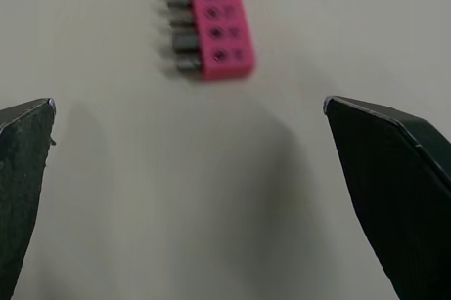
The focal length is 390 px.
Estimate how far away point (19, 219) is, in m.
0.073
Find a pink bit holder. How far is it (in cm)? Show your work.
Location: (212, 13)
Opposite edges: (170, 22), (243, 7)
Size in the image = √((243 - 170)² + (22 - 7)²) = 75 px
Physical size ≈ 2.6 cm
Depth = focal length × physical size / size in the image = 390 × 2.6 / 75 = 13.5 cm
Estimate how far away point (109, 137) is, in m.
0.117
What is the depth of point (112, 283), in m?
0.096
